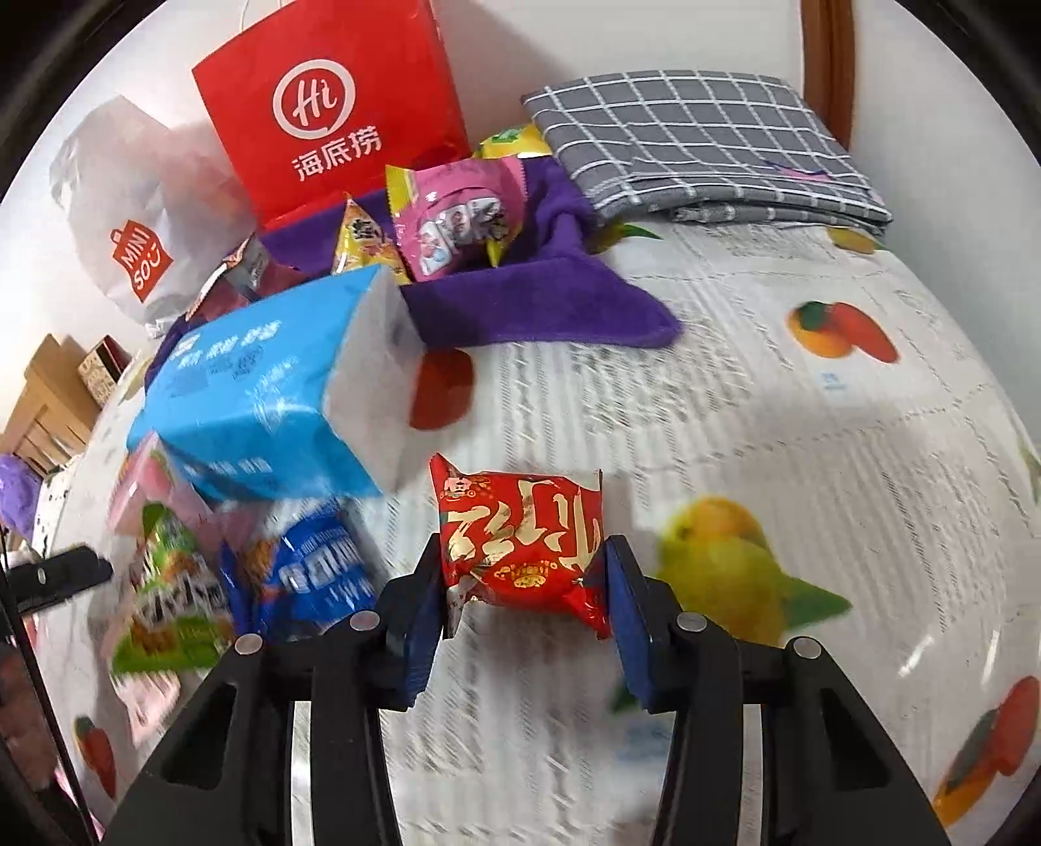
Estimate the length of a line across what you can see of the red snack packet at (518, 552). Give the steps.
True size ≈ 3.7 cm
Edges: (512, 607), (529, 474)
Apparent size = √((529 - 512)² + (607 - 474)²) = 134 px
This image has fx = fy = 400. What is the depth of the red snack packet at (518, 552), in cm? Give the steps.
Distance from the camera = focal length · true size / apparent size = 400 · 3.7 / 134 = 11.0 cm
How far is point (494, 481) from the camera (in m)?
0.111
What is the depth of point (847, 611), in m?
0.095
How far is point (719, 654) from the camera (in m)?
0.066
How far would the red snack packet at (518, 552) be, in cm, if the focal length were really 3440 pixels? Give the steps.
Distance from the camera = focal length · true size / apparent size = 3440 · 3.7 / 134 = 95.0 cm
